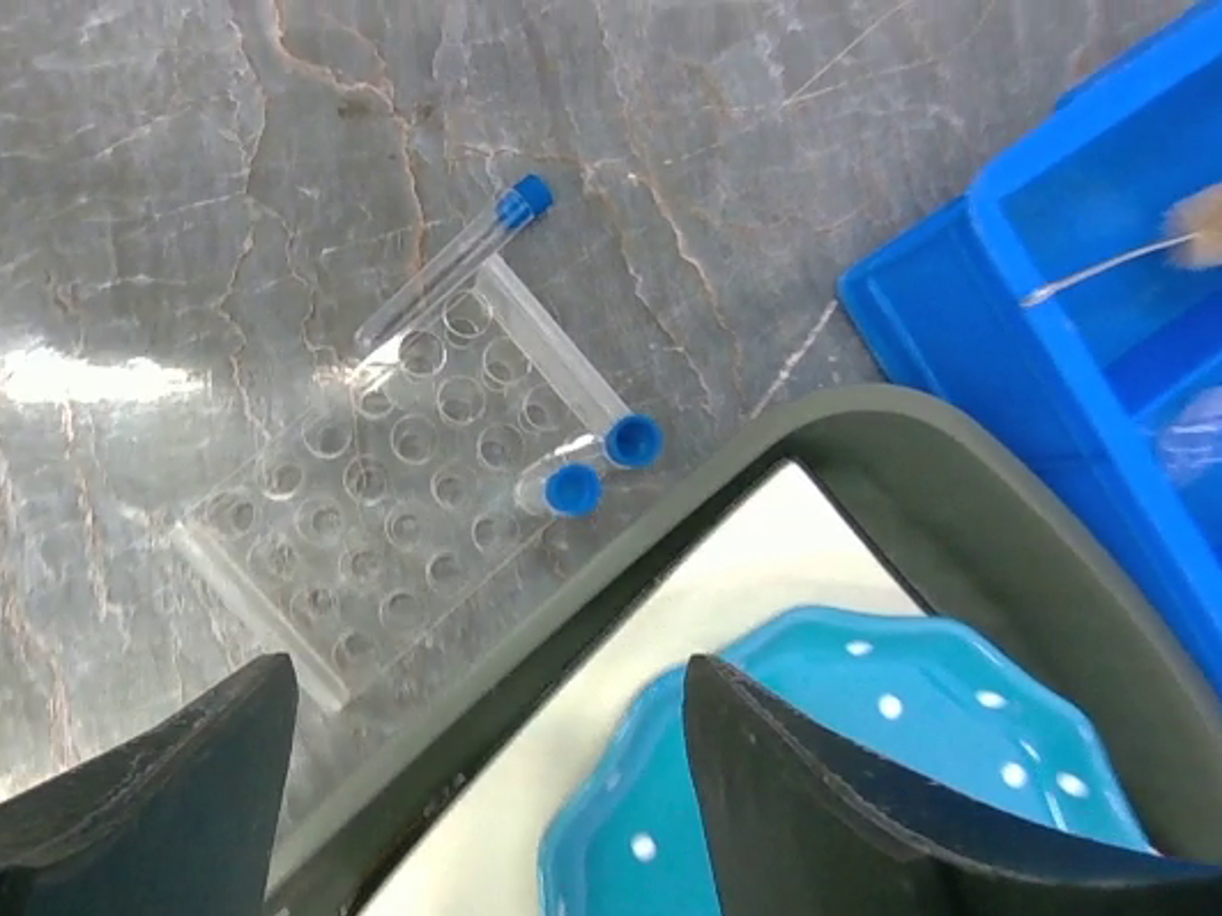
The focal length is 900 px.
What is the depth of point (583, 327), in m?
0.32
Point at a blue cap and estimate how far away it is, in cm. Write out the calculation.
Position in the image: (634, 443)
Edge pixels: (606, 441), (663, 441)
Size in pixels = 663 - 606 = 57 px
Real size: about 1.5 cm
Depth = focal length * real size / size in pixels = 900 * 1.5 / 57 = 23.7 cm
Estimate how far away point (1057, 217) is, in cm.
33.4
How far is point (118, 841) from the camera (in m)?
0.08
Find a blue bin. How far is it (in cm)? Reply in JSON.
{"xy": [1080, 378], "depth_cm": 24.8}
